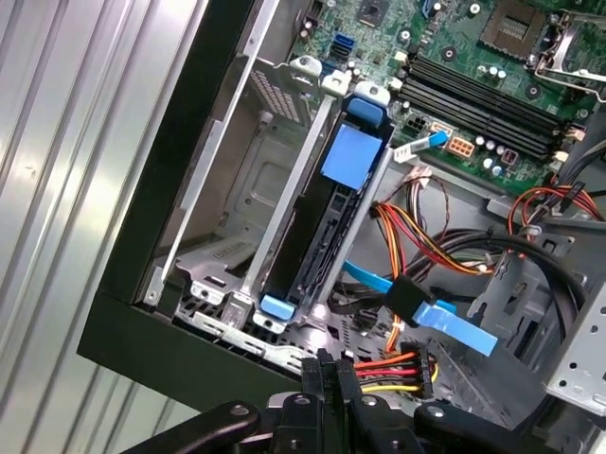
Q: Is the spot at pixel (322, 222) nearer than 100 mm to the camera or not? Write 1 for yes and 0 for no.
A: 0
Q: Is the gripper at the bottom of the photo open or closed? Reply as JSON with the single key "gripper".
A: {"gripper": "closed"}
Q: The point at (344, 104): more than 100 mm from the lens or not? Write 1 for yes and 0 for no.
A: 1
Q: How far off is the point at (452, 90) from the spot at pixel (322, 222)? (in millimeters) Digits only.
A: 194
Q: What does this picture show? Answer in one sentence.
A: A black gripper reaches over an open computer case containing a green circuit board, colourful cables, blue tabs and metal brackets, resting on a ridged metallic surface.
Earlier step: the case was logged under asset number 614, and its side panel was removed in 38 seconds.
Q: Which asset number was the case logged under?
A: Asset number 614
